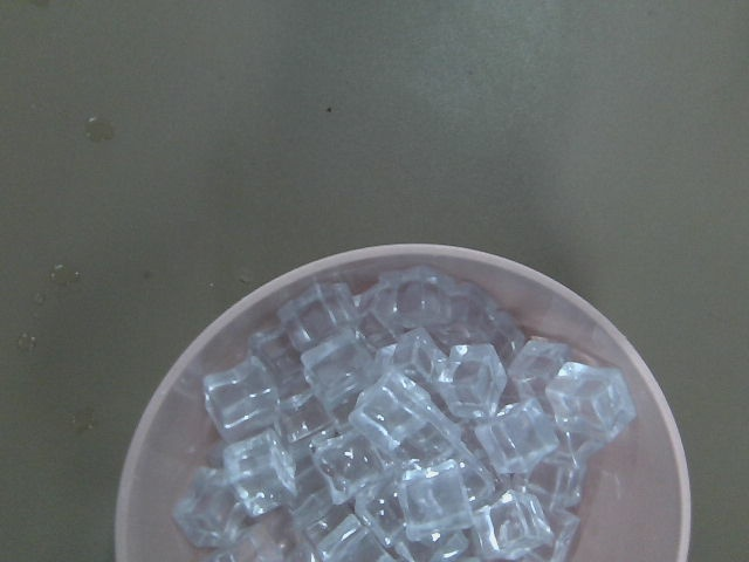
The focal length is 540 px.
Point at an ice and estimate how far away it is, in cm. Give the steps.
Pixel: (240, 392)
Endpoints: (208, 414), (274, 385)
Span in the image = sqrt((274 - 208)**2 + (414 - 385)**2) = 72 px
True span ~ 2.8 cm
Depth = focal length * true span / span in the image = 540 * 2.8 / 72 = 21.0 cm
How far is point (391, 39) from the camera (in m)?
0.273
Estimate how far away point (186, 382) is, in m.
0.193
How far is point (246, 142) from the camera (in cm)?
27.1
